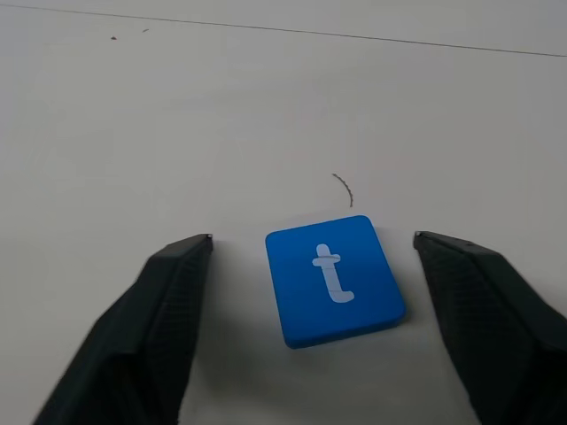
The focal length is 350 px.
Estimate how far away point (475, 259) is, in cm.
7.3
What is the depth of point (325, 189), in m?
0.133
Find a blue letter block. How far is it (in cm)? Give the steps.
Location: (334, 280)
Opposite edges: (324, 222), (347, 337)
Size in the image = √((347 − 324)² + (337 − 222)²) = 117 px
Actual size ≈ 3.4 cm
Distance = focal length × actual size ÷ size in the image = 350 × 3.4 ÷ 117 = 10.2 cm
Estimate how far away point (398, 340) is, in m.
0.100
